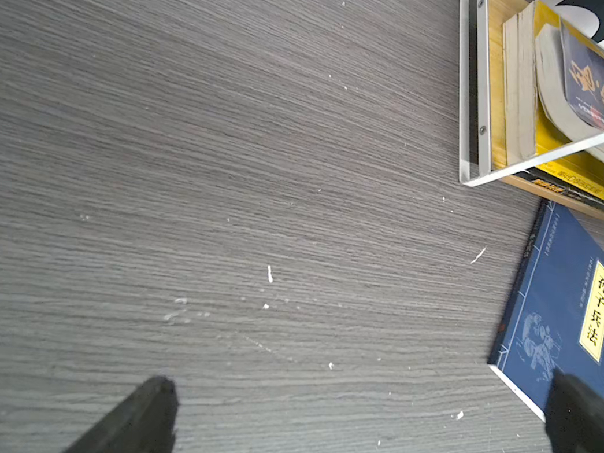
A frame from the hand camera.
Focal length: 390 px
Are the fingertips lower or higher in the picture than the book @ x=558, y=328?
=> Lower
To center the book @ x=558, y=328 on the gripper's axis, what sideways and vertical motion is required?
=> 0.187 metres right; 0.185 metres down
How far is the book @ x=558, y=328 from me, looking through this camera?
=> About 0.357 metres
